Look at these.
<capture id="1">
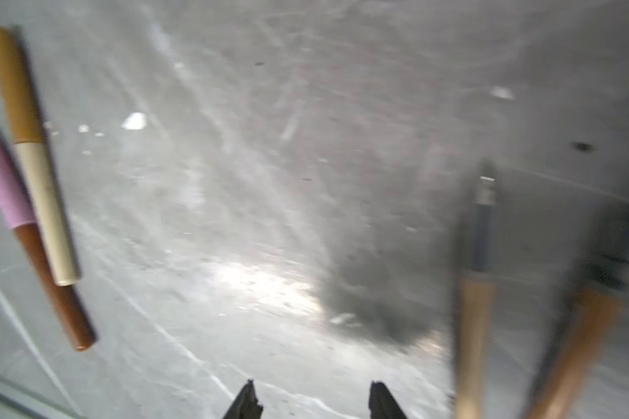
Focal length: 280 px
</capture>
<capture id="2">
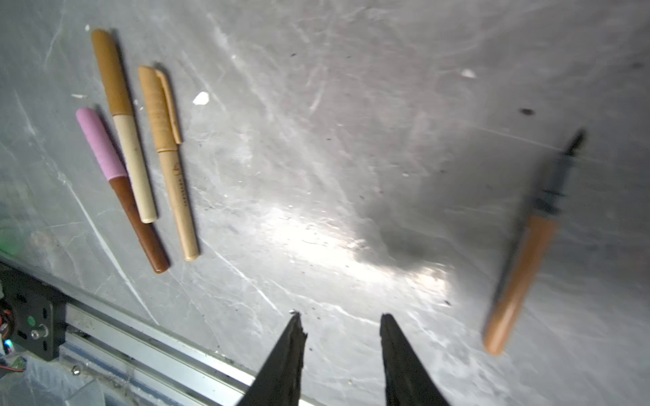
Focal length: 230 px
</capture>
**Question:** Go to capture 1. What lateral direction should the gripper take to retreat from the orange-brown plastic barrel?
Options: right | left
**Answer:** right

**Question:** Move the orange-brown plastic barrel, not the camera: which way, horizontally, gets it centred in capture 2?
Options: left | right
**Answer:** left

